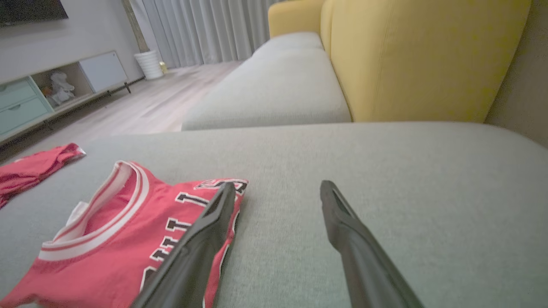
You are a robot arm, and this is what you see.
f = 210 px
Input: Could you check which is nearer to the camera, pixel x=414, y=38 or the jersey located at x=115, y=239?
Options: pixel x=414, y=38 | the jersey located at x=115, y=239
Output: the jersey located at x=115, y=239
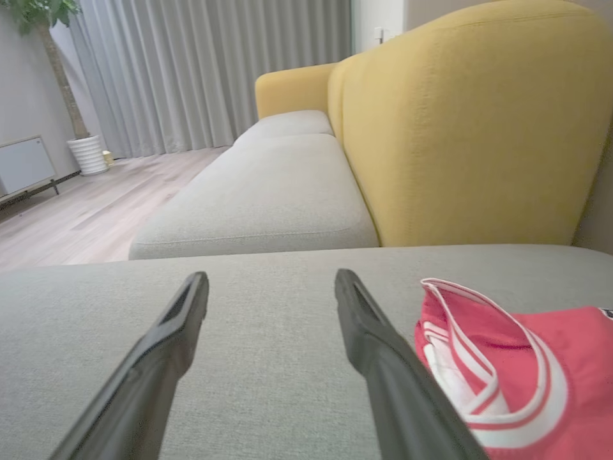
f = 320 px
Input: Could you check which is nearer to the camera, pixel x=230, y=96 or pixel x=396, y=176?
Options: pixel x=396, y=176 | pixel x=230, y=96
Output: pixel x=396, y=176
